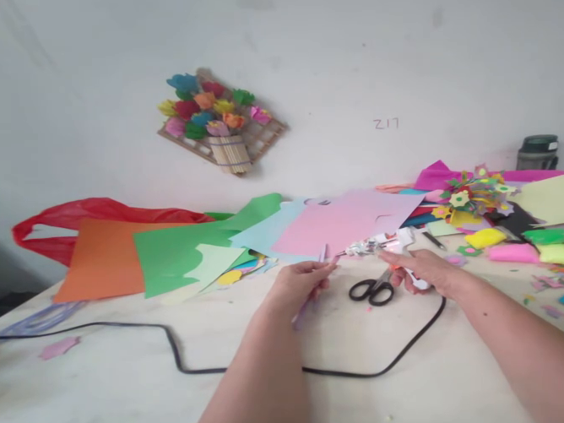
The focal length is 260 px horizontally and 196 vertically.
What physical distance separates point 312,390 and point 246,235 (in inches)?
16.44

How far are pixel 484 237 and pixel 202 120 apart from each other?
66.8 centimetres

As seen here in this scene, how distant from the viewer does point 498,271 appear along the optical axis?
12.59 inches

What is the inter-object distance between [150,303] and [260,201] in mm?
410

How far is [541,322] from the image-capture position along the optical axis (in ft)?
0.560

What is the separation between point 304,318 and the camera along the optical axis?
344mm

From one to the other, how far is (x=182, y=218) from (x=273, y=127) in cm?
36.2

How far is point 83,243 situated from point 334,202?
513 millimetres

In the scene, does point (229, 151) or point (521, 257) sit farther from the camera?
point (229, 151)

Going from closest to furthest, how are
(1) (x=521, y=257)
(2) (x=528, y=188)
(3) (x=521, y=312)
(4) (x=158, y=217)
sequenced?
(3) (x=521, y=312) → (1) (x=521, y=257) → (2) (x=528, y=188) → (4) (x=158, y=217)

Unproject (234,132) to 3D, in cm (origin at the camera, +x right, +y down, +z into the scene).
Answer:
(-10.4, -25.2, 72.7)

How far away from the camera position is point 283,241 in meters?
0.569

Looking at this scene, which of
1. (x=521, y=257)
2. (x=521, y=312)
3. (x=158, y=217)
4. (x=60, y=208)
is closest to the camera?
(x=521, y=312)

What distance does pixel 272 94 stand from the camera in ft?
2.265

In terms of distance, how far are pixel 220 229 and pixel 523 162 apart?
0.789 metres

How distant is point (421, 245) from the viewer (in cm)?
44.1

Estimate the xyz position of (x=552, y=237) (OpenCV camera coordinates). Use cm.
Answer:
(41.7, 4.9, 31.8)

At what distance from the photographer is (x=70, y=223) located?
0.619 metres

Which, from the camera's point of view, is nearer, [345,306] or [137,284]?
[345,306]

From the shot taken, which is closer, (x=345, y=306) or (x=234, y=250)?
(x=345, y=306)

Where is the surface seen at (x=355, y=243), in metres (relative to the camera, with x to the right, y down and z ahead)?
(0.104, 0.061, 0.363)

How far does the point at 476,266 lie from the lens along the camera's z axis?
346 mm

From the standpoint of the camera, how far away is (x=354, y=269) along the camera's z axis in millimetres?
417
